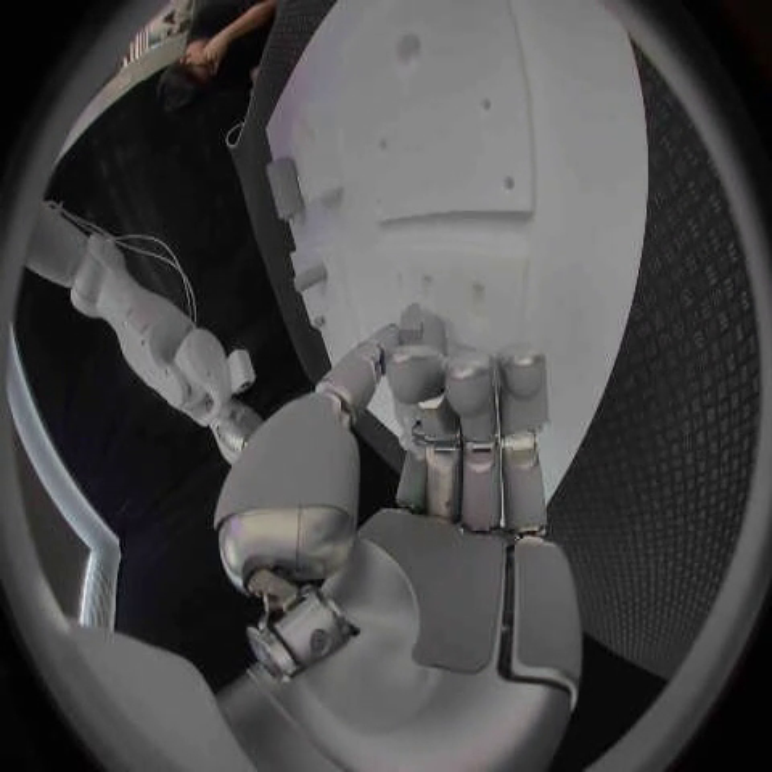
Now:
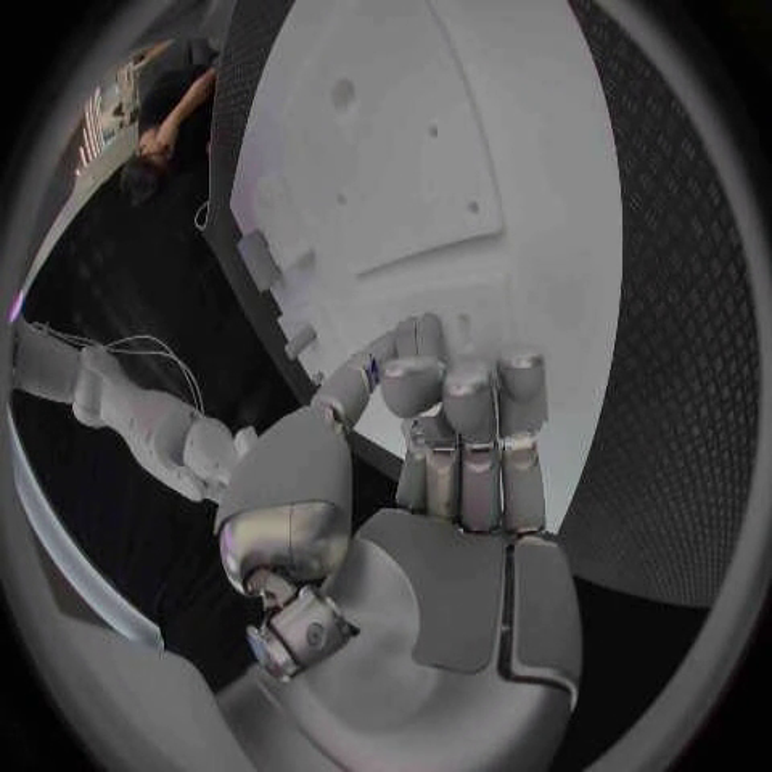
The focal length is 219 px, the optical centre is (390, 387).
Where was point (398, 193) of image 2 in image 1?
[439, 151]
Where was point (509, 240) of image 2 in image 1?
[536, 227]
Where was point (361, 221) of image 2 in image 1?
[397, 169]
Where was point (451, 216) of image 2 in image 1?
[485, 186]
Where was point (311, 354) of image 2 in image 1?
[316, 294]
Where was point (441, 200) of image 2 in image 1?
[479, 169]
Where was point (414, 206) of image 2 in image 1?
[452, 167]
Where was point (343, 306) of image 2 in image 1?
[360, 251]
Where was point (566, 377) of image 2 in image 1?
[565, 379]
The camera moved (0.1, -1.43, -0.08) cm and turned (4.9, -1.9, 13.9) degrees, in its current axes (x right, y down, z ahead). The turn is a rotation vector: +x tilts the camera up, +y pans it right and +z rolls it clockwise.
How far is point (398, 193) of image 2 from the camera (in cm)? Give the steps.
Same point in image 1: (439, 151)
Lens distortion: too large to triangulate
Depth: about 9.4 cm
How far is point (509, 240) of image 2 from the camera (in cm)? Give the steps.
Same point in image 1: (536, 227)
Lens distortion: too large to triangulate
Depth: about 8.2 cm
